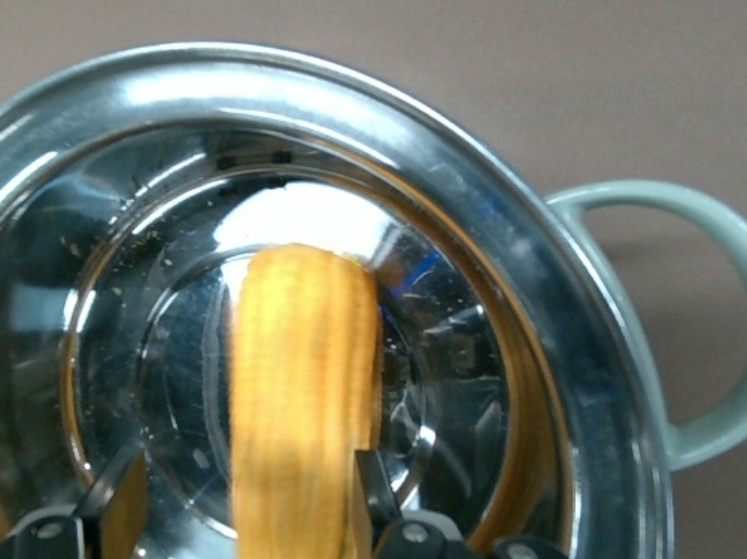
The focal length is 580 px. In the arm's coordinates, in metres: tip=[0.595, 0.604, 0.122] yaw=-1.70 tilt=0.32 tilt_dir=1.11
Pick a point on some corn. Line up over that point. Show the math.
Corn: at (304, 385)
Going straight down, the gripper lands at: (283, 446)
Error right in the picture ≈ 0.007 m
Error up in the picture ≈ 0.020 m
Picture right, in the arm's axes = (cos(yaw), sin(yaw)) = (cos(-1.70), sin(-1.70)) = (-0.129, -0.992)
Picture up, in the arm's axes = (-sin(yaw), cos(yaw)) = (0.992, -0.129)
Move = error right × picture right + error up × picture up = 0.007 × (-0.129, -0.992) + 0.020 × (0.992, -0.129) = (0.019, -0.010) m
Target = tip + move = (0.595, 0.604) + (0.019, -0.010) = (0.614, 0.594) m
Length of the move = √(0.019² + (-0.010)²) = 0.021 m
Lined up before the move (within 0.02 m)? 0.021 ≥ 0.02, so no
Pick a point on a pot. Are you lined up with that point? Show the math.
Pot: at (52, 285)
Going straight down, the gripper lands at: (283, 446)
Error right in the picture ≈ -0.096 m
Error up in the picture ≈ 0.054 m
Picture right, in the arm's axes = (cos(yaw), sin(yaw)) = (cos(-1.70), sin(-1.70)) = (-0.129, -0.992)
Picture up, in the arm's axes = (-sin(yaw), cos(yaw)) = (0.992, -0.129)
Move = error right × picture right + error up × picture up = -0.096 × (-0.129, -0.992) + 0.054 × (0.992, -0.129) = (0.066, 0.088) m
Target = tip + move = (0.595, 0.604) + (0.066, 0.088) = (0.661, 0.692) m
Length of the move = √(0.066² + 0.088²) = 0.110 m
Lined up (within 0.02 m)? 0.110 ≥ 0.02, so no
